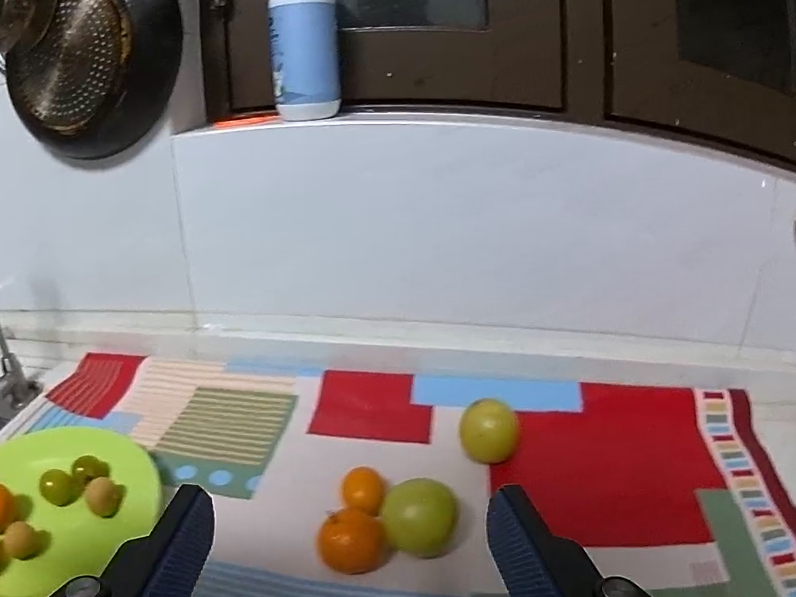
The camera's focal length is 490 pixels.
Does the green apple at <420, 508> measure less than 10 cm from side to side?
Yes.
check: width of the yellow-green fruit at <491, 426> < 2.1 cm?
No.
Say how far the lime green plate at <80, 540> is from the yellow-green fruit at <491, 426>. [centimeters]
31.3
